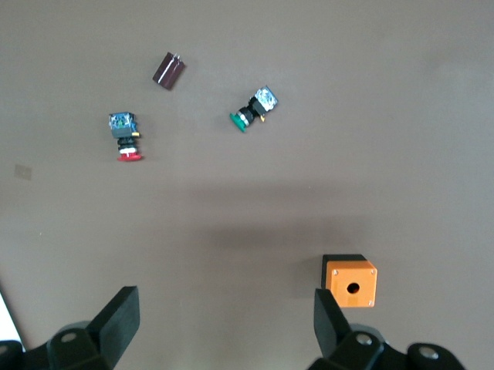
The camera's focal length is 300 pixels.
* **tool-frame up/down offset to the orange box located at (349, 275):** 130 millimetres down.
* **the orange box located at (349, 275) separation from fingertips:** 394 millimetres.
